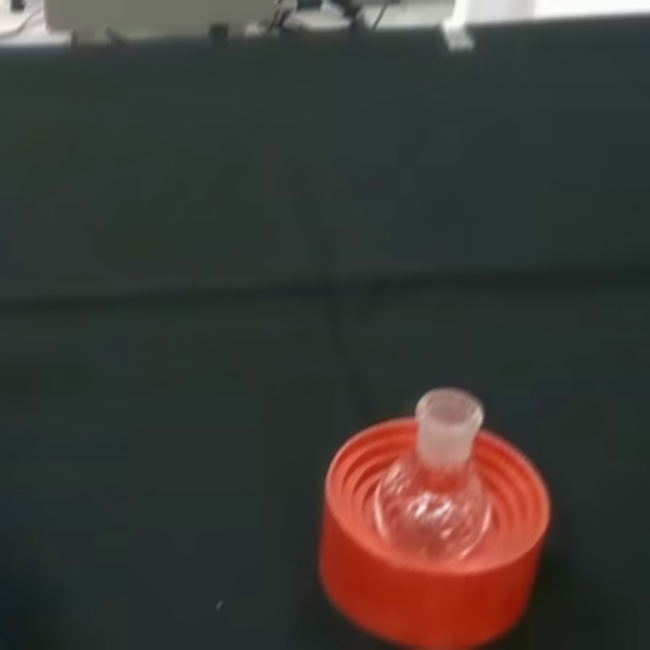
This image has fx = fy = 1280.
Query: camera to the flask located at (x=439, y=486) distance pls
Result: 55.0 cm
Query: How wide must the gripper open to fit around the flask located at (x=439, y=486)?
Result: 4.1 cm
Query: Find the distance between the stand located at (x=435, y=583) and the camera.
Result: 53.1 cm
